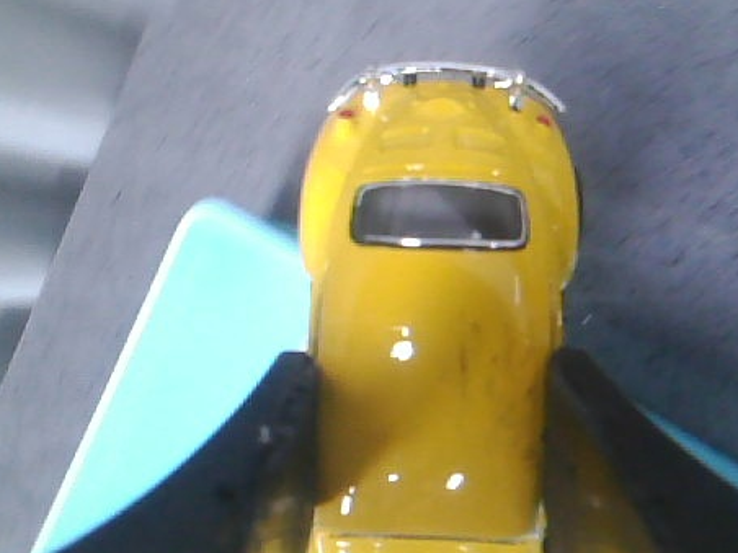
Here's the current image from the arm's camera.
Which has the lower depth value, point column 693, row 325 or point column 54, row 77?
point column 693, row 325
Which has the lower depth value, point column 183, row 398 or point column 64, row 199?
point column 183, row 398
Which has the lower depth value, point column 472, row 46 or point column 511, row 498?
point column 511, row 498
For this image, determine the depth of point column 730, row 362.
282 millimeters
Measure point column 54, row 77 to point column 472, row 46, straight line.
235 millimeters
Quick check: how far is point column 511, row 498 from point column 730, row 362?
207 millimeters
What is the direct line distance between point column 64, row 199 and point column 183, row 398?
204 millimeters
